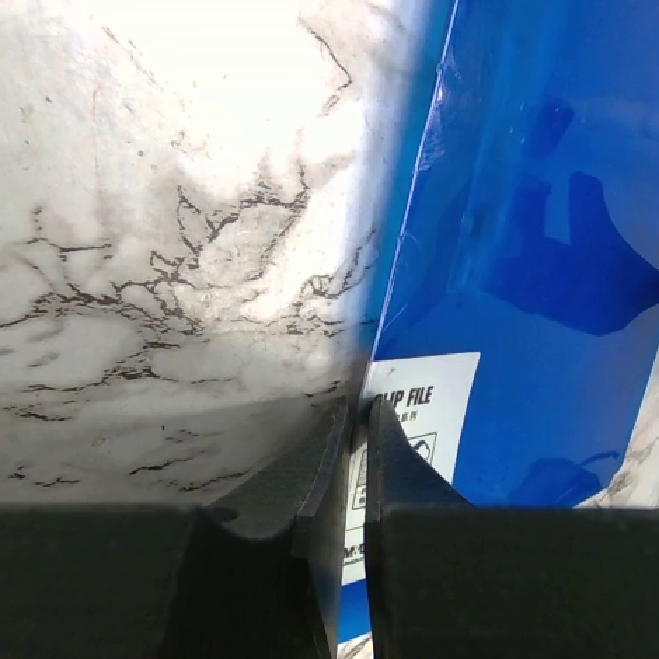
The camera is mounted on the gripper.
Find the distance between the label and the camera.
=> 0.173 metres.
I need to line up with the label. How far sideways?
=> Right 0.020 metres.
